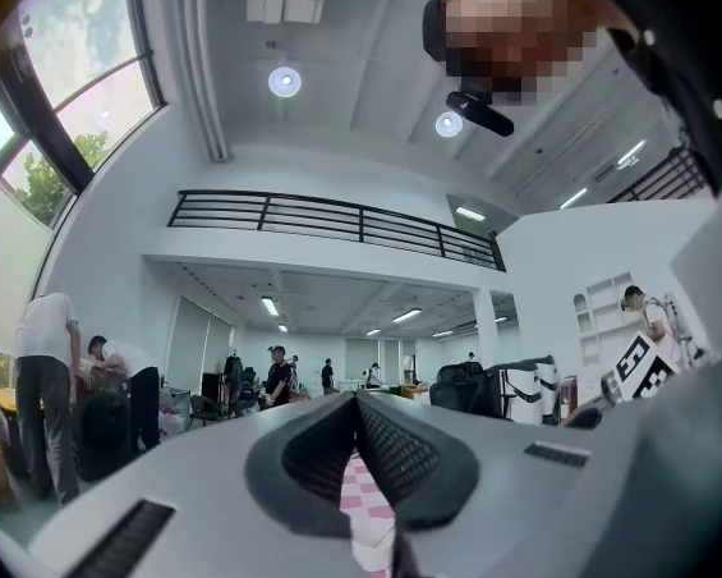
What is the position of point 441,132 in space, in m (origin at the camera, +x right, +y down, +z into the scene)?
(1.542, -2.948, 2.951)

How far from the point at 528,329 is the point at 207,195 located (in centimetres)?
612.2

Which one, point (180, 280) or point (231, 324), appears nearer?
point (180, 280)

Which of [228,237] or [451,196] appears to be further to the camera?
[451,196]

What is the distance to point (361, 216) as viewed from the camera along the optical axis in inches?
120.63

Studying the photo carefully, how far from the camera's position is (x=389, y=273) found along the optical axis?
2664mm

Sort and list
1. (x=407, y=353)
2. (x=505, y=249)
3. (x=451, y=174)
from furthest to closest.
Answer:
(x=407, y=353) > (x=451, y=174) > (x=505, y=249)

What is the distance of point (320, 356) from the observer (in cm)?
627.7

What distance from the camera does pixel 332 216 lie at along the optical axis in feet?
9.93

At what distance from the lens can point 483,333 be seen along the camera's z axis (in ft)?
9.65

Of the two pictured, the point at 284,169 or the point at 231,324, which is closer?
the point at 284,169

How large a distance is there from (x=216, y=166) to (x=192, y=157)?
522 millimetres

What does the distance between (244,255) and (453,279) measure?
3.06 m

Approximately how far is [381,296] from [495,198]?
4.51m

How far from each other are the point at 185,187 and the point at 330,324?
513.3 cm

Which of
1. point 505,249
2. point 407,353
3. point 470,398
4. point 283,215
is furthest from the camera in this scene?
point 407,353

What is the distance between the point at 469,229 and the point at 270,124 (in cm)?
627.9

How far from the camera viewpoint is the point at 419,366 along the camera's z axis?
22.222ft

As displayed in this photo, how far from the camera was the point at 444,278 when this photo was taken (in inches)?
114.90

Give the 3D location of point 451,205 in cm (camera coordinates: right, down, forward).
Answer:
(265.3, -244.5, 515.3)

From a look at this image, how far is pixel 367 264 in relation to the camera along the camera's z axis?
8.583ft

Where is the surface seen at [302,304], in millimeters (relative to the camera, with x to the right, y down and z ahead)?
(-1405, 381, 4464)

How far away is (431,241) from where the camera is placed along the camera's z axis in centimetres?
344.6
